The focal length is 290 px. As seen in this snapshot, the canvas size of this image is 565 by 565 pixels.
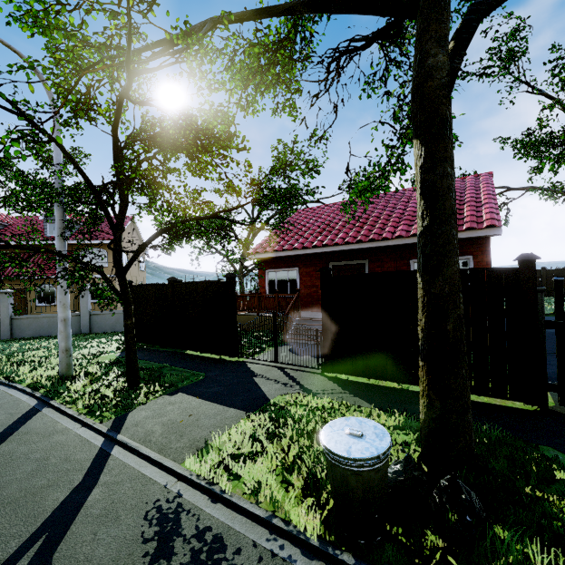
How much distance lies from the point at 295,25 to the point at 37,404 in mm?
10449

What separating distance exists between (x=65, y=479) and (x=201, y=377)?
3707 mm

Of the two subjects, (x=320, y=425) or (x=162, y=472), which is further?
(x=320, y=425)

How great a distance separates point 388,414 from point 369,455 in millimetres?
2587

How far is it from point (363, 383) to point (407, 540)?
12.7 ft

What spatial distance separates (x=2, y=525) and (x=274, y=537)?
9.63 feet

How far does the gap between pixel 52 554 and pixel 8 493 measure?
1482 mm

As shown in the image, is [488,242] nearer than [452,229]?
No

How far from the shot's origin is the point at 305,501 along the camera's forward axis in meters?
2.98

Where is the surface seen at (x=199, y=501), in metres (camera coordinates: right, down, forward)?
(-0.96, 2.56, 3.39)

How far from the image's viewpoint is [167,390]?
661 cm

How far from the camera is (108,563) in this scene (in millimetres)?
2633

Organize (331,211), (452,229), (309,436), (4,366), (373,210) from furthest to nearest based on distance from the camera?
(331,211) > (373,210) > (4,366) > (309,436) > (452,229)

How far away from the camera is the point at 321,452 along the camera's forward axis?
3.76 metres

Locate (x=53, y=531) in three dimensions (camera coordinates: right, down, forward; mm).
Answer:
(-2377, 2587, 2995)

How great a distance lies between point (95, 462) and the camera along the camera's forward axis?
4202mm

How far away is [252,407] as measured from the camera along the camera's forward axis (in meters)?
5.58

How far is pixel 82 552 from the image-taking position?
2.75 metres

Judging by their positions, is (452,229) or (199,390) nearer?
(452,229)

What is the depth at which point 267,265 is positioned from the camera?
15085 millimetres

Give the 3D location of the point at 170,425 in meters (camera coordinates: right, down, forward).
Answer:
(-1.99, 2.54, 5.11)

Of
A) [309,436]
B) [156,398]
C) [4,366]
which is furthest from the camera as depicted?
[4,366]

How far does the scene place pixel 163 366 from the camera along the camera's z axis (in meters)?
8.48
